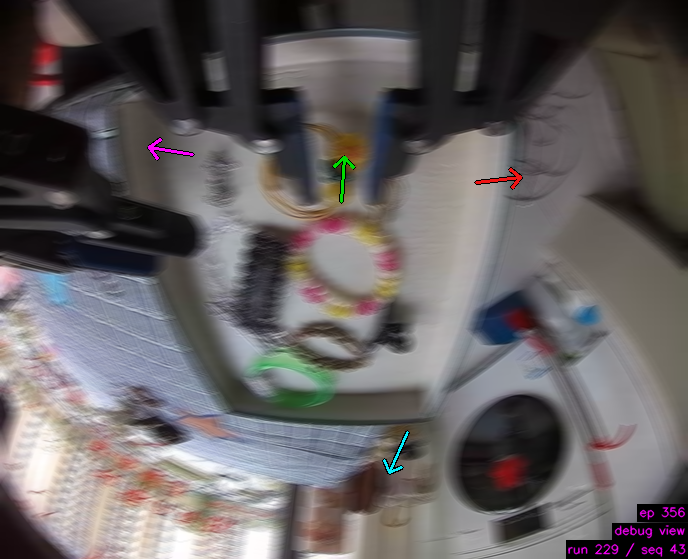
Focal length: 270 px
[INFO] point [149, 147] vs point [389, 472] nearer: Point [149, 147].
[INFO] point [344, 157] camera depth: 12.5 cm.
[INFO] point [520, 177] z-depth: 63.8 cm.
